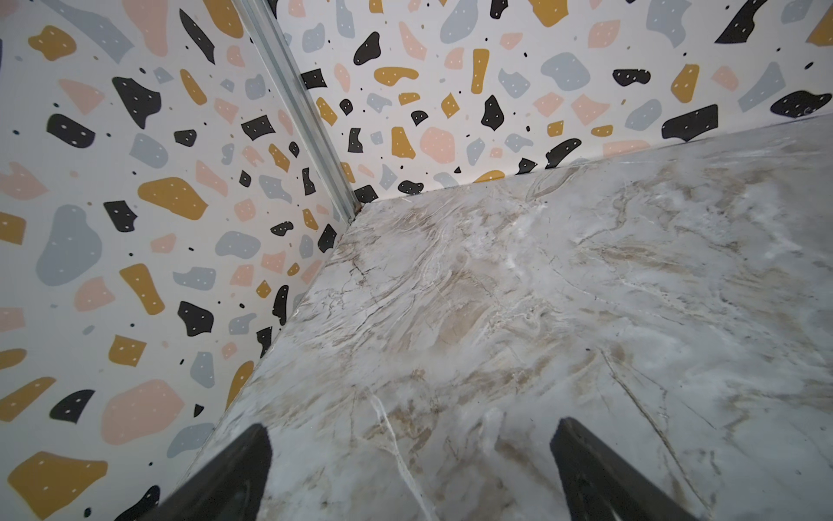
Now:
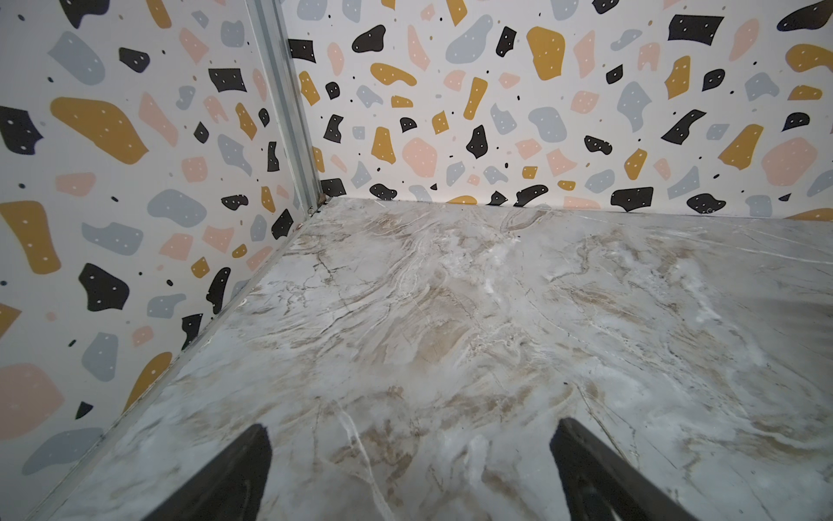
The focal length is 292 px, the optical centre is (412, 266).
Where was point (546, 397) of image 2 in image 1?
[565, 365]
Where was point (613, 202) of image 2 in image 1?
[666, 135]
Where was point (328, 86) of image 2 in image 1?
[342, 104]
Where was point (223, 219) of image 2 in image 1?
[275, 245]
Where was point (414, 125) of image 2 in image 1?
[425, 116]
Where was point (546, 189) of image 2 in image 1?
[578, 142]
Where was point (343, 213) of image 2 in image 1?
[374, 217]
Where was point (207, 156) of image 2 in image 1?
[253, 197]
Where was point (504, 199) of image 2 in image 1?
[533, 165]
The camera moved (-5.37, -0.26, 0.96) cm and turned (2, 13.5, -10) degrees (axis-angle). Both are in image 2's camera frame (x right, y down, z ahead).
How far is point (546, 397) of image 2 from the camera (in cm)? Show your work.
In image 1: (565, 365)
Lens distortion: small, but non-square pixels can throw off triangulation
Depth by eye ≈ 21.3 cm
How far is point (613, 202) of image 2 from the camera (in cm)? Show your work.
In image 1: (666, 135)
Lens distortion: small
Corrected for the turn = (666, 135) rotated by (-2, -13.5, 10) degrees = (576, 199)
Shift in x = 576 − 613 = -37 px
Pixels from centre = 576 − 412 = 164 px
Depth = (focal length × move right − pixels from centre × move ahead) ÷ shift = (292 × (-5.37) − 164 × 0.96) ÷ (-37) = (-1568.04 − 157.44) ÷ (-37) = -1725.48 ÷ (-37) = 46.6 cm
